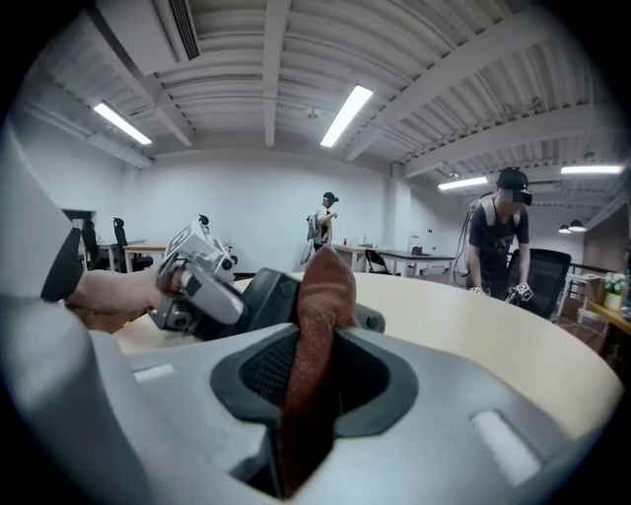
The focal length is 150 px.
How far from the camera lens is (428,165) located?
2615 millimetres

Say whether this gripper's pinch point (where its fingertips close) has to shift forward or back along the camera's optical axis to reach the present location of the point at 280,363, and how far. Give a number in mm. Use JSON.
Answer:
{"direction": "back", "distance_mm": 25}

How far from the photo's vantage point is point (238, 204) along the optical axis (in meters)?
2.814

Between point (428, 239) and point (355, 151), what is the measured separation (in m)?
3.454

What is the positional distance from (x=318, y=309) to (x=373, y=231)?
3.785m

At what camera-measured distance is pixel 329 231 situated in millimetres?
2402

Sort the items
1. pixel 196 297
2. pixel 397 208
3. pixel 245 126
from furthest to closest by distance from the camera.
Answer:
pixel 397 208 > pixel 245 126 > pixel 196 297

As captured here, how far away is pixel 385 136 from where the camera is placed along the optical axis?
2407 millimetres

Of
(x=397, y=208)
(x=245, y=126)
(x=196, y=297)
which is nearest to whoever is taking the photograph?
(x=196, y=297)

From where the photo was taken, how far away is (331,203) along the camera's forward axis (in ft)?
7.830

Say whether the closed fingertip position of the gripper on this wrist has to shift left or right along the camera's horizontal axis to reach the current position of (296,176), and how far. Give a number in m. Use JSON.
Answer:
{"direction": "left", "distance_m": 0.422}

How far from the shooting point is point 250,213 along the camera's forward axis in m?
2.899

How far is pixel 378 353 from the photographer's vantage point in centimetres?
7.5

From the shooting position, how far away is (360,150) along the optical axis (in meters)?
2.681

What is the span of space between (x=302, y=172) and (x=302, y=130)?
2.915 feet

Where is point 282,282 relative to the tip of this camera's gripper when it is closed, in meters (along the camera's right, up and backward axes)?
(-0.021, 0.028, -0.014)

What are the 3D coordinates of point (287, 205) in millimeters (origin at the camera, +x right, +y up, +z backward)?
(-607, 992, -3055)

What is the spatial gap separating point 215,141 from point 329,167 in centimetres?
267.5

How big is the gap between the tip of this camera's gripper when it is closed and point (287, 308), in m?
0.022

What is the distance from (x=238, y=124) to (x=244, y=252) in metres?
2.670

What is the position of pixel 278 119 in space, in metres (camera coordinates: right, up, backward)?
(-0.708, 2.506, -2.223)

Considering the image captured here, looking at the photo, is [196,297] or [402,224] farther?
[402,224]

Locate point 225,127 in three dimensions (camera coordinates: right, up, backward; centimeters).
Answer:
(-189.4, 260.6, -227.9)

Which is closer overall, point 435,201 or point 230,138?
point 230,138

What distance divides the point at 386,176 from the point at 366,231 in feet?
5.454

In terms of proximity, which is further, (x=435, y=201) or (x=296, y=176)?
(x=435, y=201)

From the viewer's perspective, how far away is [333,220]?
10.844ft
